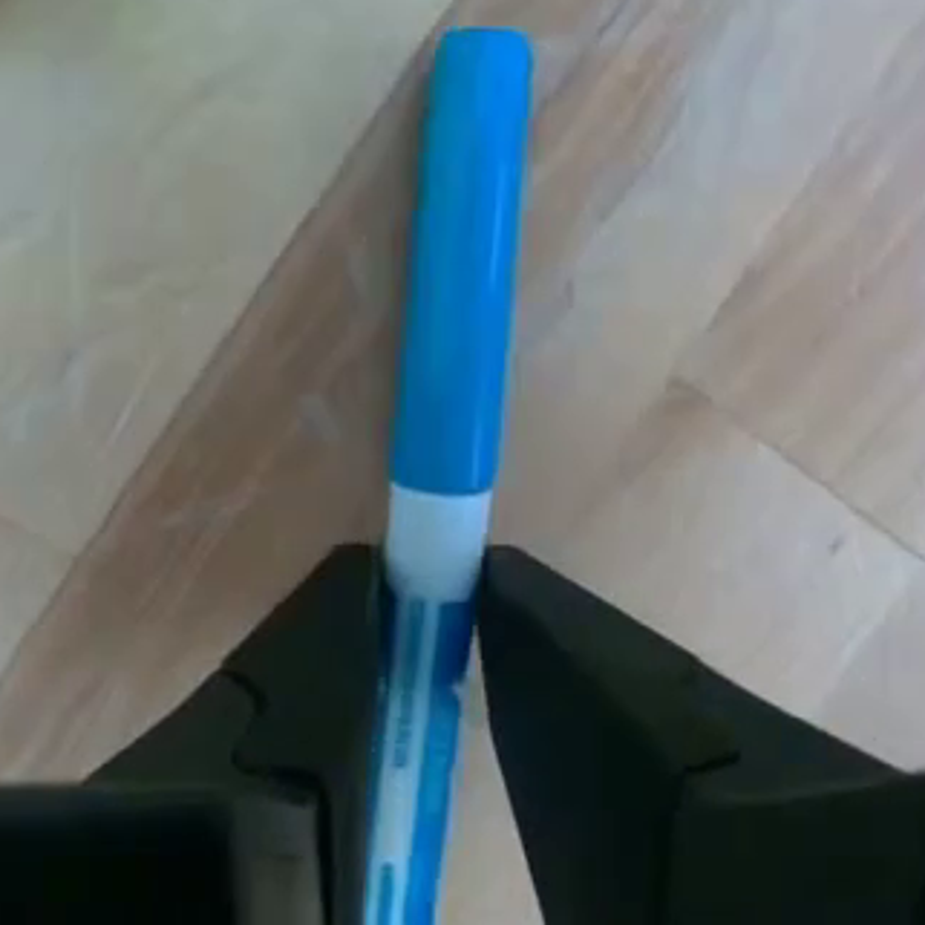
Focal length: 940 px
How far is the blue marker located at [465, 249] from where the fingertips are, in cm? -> 4.0
